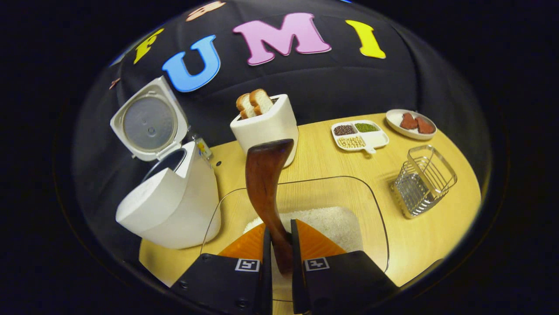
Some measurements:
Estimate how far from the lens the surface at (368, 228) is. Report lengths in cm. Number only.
17.7
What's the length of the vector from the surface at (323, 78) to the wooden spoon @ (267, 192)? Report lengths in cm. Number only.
60.3
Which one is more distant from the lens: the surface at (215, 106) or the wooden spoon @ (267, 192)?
surface at (215, 106)
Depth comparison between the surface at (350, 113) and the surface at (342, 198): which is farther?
surface at (350, 113)
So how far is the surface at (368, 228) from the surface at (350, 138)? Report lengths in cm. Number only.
29.4
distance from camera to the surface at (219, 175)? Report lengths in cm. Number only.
45.2
